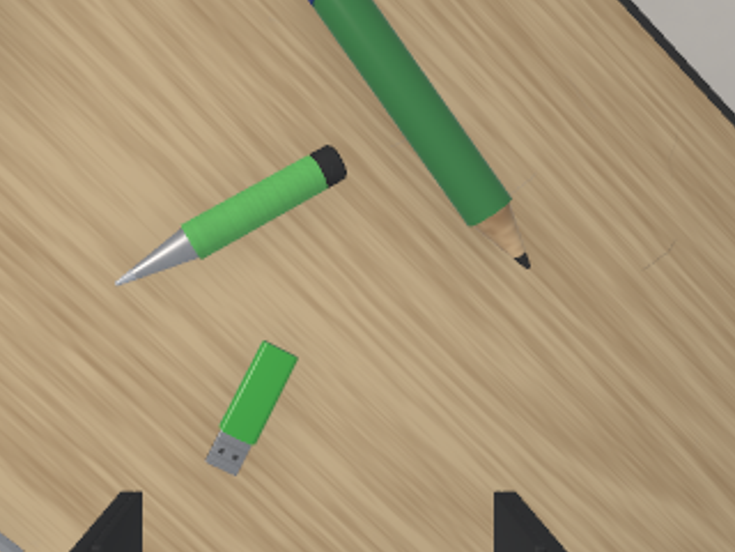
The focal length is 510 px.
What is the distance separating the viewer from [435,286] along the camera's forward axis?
20.1 cm

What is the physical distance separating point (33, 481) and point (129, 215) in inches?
3.81

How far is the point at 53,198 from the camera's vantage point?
0.551 ft

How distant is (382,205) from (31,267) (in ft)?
0.420

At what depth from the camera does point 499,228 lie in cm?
19.2

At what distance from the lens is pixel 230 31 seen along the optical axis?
0.184m

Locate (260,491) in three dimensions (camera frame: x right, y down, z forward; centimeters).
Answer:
(-3.9, 7.7, 18.4)

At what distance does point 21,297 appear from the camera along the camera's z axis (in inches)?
6.50

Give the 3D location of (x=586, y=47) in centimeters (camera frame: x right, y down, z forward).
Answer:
(9.0, -9.5, 21.9)

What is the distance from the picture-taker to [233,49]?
7.24 inches

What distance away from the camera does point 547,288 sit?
0.213 metres

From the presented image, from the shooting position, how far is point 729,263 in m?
0.233
